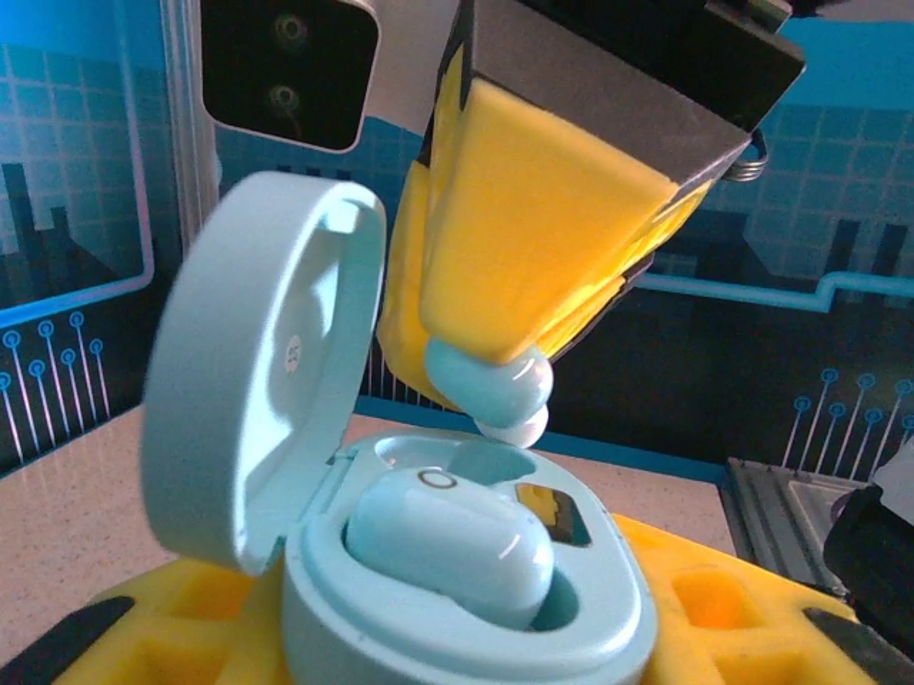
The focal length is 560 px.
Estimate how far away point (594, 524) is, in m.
0.069
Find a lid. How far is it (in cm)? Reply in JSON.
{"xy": [267, 320], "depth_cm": 4.7}
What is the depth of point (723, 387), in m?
0.649
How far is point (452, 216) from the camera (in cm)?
7.8
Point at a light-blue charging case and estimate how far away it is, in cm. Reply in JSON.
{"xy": [283, 243], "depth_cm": 4.9}
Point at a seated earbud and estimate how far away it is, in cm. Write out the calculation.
Location: (430, 528)
Opposite edges: (360, 498), (551, 582)
Apparent size = sqrt((551 - 360)**2 + (582 - 498)**2) = 209 px
Real size ~ 2.1 cm
Depth = focal length * real size / apparent size = 560 * 2.1 / 209 = 5.6 cm
